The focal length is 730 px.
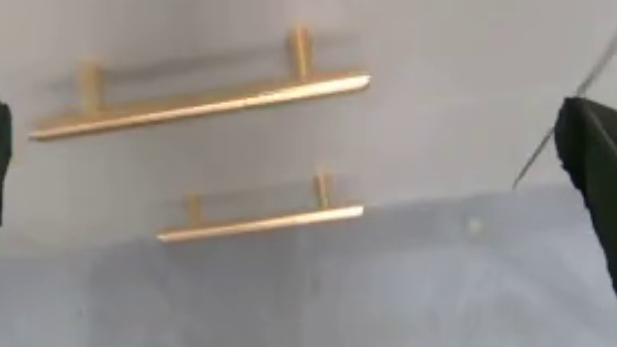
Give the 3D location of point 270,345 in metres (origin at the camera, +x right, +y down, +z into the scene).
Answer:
(-0.041, 0.179, 0.765)

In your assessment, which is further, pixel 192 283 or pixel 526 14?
pixel 192 283

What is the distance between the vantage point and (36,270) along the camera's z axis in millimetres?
817

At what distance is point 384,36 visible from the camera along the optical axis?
0.345 m

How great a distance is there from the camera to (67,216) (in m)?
0.550

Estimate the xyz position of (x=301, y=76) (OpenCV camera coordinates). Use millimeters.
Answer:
(-4, -49, 371)

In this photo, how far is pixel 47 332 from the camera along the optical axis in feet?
2.591

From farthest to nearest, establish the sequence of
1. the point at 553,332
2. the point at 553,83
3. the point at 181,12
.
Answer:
1. the point at 553,332
2. the point at 553,83
3. the point at 181,12

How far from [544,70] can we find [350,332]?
1.394 feet

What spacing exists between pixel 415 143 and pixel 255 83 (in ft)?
0.517

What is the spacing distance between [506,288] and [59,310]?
478mm

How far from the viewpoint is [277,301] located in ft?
2.551

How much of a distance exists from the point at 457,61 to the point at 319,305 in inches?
17.35

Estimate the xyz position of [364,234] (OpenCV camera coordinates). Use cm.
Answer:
(5.8, 6.5, 79.1)

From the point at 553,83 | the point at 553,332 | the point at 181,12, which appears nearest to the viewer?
the point at 181,12

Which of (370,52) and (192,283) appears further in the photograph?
(192,283)

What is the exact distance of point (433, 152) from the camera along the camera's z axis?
1.685 feet

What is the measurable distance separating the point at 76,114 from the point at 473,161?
301mm

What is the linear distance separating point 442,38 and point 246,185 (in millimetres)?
213

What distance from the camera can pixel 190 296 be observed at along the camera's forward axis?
30.90 inches

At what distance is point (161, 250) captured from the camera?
0.808 meters

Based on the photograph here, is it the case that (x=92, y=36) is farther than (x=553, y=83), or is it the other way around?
(x=553, y=83)

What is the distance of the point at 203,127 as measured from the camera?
416mm
